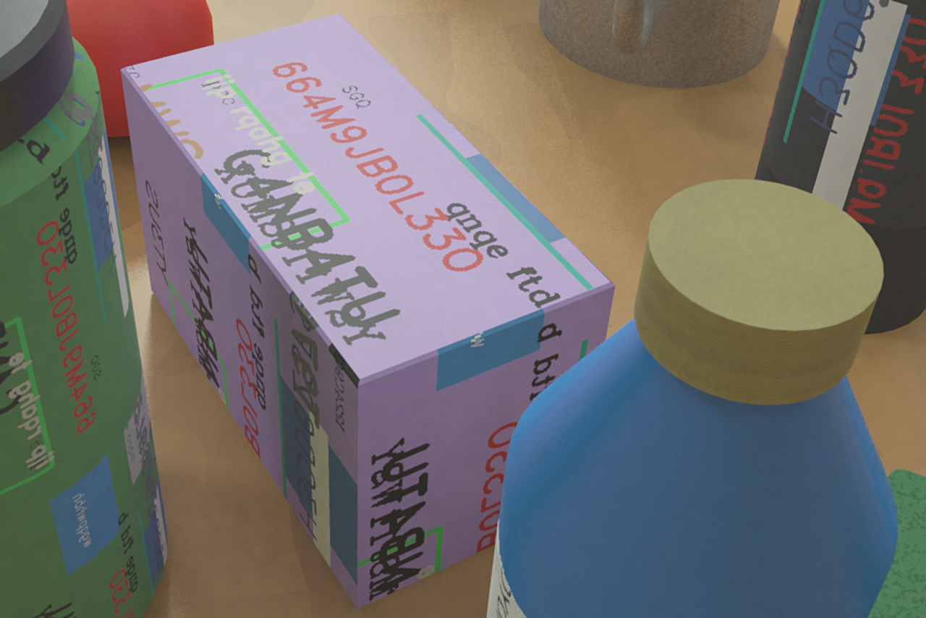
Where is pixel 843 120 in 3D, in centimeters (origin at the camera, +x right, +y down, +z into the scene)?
(9.9, -4.9, 34.2)

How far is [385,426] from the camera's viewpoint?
0.876 feet

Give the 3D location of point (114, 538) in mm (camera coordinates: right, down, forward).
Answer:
(-71, 47, 269)

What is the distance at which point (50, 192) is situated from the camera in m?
0.21

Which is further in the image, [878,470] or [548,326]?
[548,326]

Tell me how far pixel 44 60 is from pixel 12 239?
0.03m

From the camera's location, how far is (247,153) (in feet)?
1.00

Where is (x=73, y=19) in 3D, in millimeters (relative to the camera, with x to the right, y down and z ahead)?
(-116, -86, 393)

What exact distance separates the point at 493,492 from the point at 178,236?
0.10 m

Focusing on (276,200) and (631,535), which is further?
(276,200)

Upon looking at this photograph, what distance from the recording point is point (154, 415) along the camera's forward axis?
0.35m

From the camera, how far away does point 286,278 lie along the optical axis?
275 mm

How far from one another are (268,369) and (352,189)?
4.6cm

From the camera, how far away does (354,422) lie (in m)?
0.26

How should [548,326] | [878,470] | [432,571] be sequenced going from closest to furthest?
[878,470] < [548,326] < [432,571]

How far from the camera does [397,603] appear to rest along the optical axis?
0.31 m

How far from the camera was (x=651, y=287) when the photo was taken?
16.8 cm

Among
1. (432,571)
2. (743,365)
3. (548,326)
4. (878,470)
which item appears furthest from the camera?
(432,571)

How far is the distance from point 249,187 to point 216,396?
7.7 centimetres

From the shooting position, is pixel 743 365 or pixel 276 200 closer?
pixel 743 365

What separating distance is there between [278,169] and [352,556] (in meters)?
0.09

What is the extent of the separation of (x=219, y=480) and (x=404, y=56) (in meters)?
0.21

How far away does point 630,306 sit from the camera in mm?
388
